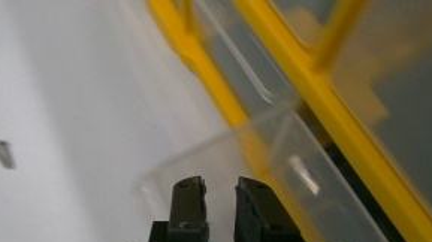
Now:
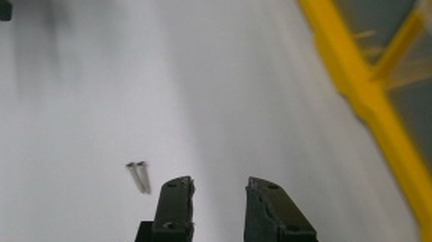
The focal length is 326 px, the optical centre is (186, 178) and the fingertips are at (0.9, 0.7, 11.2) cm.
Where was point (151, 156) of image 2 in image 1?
[11, 136]
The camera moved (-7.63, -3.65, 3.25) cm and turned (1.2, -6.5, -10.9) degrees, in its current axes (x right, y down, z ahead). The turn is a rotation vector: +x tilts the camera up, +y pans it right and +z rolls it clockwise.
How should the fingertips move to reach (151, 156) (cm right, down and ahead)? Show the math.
Match in image 1: (11, 136)
Lens distortion: small
With the camera's turn undone = (11, 136) rotated by (-1.2, 6.5, 10.9) degrees = (66, 118)
Disparity in x = 66 - 151 = -85 px
Pixels from centre = 66 - 186 = -120 px
Depth = (focal length * move right - pixels from centre * move ahead) / disparity = (326 * (-7.63) - (-120) * 3.25) / (-85) = (-2487.38 - (-390)) / (-85) = -2097.38 / (-85) = 24.7 cm
Right of the camera = (x - centre x) * depth / focal length = (151 - 186) * 24.7 / 326 = -2.7 cm
Down from the camera = (y - centre y) * depth / focal length = (156 - 178) * 24.7 / 326 = -1.7 cm
Offset = (right, down, depth) - fingertips = (-2.7, -1.7, 24.7) - (0.9, 0.7, 11.2) = (-3.6, -2.4, 13.5) cm
Is that point where the fingertips would close? no
